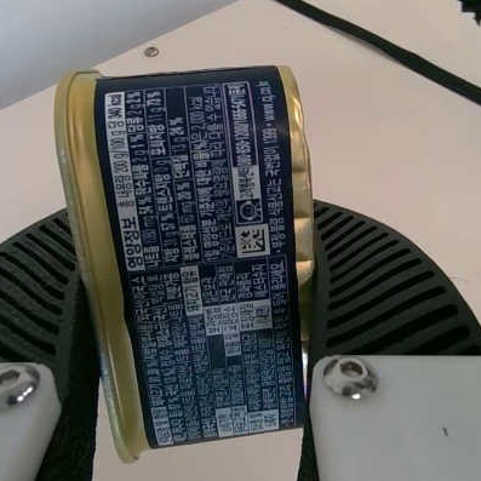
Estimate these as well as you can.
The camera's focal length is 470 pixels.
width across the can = 1.9 inches.
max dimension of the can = 3.2 inches.
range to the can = 3.6 inches.
